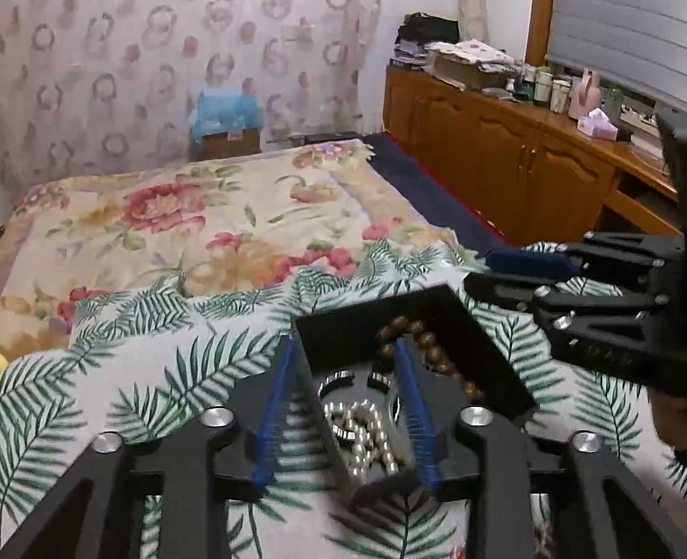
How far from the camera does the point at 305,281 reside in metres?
0.737

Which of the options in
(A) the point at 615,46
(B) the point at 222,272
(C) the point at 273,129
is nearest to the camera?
(B) the point at 222,272

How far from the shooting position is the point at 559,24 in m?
1.325

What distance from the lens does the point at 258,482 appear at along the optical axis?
0.069 meters

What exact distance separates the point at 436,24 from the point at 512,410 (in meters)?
2.156

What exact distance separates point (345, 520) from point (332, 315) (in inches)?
5.52

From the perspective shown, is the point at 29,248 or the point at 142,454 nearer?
the point at 142,454

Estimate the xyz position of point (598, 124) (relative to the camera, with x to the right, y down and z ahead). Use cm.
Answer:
(95.7, -55.9, 107.8)

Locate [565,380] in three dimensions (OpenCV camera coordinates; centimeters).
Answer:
(19.5, 9.3, 28.3)

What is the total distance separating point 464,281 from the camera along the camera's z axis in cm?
20.3

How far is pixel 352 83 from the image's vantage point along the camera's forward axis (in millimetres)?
1951

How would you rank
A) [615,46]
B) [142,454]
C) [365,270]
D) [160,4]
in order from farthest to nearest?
[160,4], [615,46], [365,270], [142,454]

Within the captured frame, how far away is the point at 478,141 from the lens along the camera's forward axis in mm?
1553

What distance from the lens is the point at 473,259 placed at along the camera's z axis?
0.883m

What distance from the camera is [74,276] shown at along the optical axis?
0.735m

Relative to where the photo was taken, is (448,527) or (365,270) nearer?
(448,527)

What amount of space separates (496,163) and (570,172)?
0.390 m

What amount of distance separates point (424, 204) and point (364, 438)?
954 millimetres

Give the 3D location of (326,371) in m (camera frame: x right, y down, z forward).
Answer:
(-0.013, 0.071, 0.283)

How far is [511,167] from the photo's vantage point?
142.2cm

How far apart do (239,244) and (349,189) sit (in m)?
0.430

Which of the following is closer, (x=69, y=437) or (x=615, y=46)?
(x=69, y=437)

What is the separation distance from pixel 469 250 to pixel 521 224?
0.714 meters
